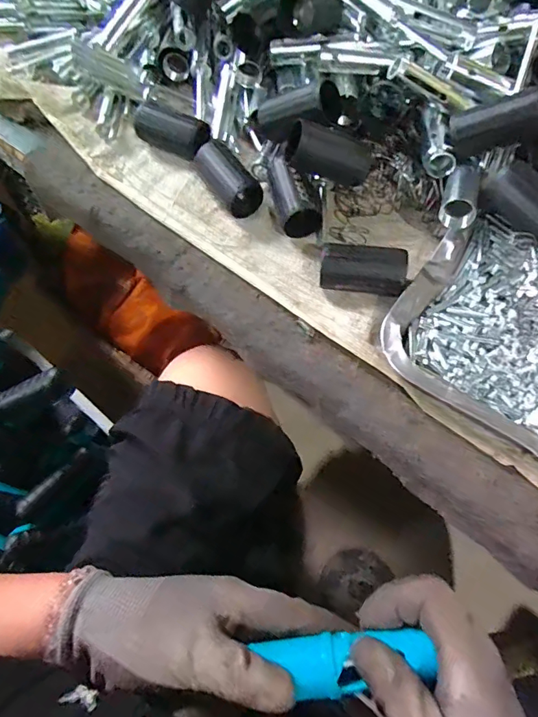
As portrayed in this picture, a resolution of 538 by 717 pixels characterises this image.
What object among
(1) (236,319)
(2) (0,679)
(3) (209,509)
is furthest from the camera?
(3) (209,509)

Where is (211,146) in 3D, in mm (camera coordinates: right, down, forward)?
(-48, -177, 376)

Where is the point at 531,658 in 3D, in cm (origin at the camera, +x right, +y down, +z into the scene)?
(41.0, 46.9, 70.5)

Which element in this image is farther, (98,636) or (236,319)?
(236,319)

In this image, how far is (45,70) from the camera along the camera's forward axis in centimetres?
44.1

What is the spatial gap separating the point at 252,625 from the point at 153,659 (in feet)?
0.20

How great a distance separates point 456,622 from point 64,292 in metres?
0.76

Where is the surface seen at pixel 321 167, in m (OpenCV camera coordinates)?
(0.044, -0.158, 0.373)

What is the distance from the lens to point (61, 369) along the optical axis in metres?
0.87

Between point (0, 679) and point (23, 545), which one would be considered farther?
point (23, 545)

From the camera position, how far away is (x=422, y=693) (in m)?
0.23

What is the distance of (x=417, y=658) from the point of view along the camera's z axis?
0.803 ft

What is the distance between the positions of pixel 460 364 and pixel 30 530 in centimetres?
51.4

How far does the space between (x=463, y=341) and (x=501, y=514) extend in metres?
0.11

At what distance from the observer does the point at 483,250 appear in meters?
0.34

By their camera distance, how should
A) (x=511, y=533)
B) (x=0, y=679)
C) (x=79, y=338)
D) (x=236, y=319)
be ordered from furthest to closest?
(x=79, y=338) > (x=236, y=319) > (x=511, y=533) > (x=0, y=679)

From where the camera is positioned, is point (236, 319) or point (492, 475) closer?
point (492, 475)

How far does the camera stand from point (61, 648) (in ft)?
0.86

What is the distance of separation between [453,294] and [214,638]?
0.27m

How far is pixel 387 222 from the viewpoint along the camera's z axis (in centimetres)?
37.7

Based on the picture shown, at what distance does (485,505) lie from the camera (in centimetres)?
28.6

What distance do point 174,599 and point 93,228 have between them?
0.31 m

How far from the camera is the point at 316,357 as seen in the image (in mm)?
322
